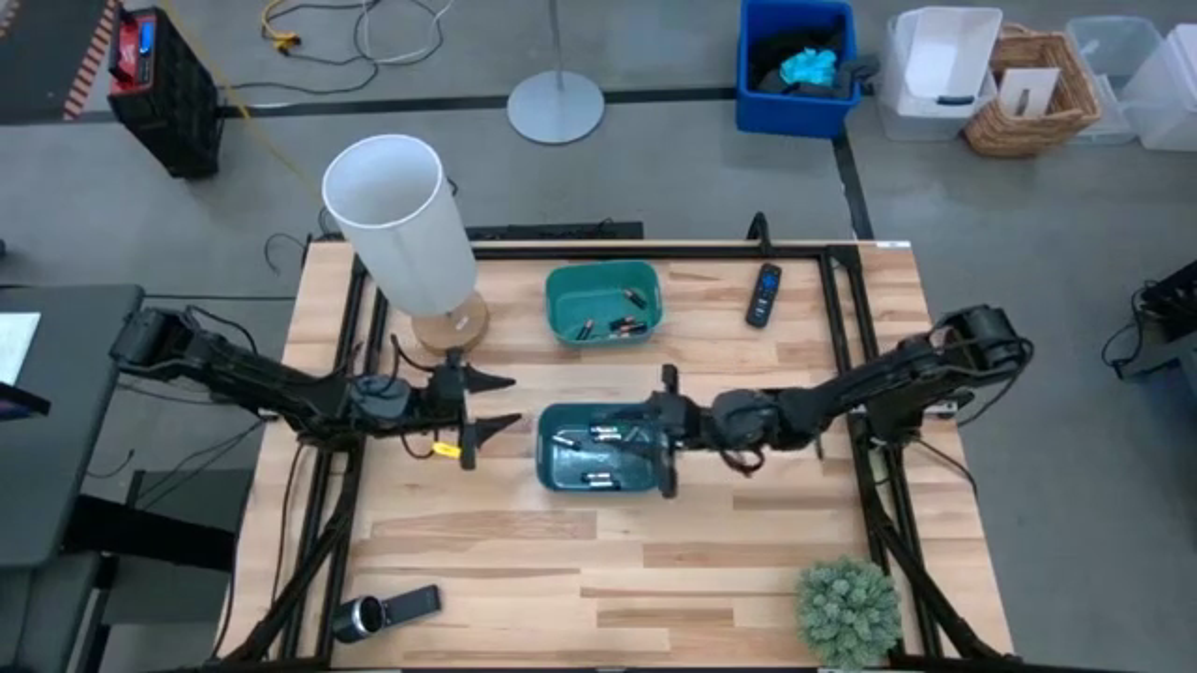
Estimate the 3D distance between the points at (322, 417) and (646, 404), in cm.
44.3
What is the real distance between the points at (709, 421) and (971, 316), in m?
0.33
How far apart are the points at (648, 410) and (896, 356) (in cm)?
33.0
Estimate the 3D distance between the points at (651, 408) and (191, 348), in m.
0.59
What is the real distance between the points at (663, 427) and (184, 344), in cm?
62.6
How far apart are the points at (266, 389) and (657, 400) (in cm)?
51.8
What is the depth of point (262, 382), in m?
0.77
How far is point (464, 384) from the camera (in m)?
0.90
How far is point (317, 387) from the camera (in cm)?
80.7
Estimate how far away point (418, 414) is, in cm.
83.8
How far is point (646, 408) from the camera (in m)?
0.85
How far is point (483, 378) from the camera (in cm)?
89.6
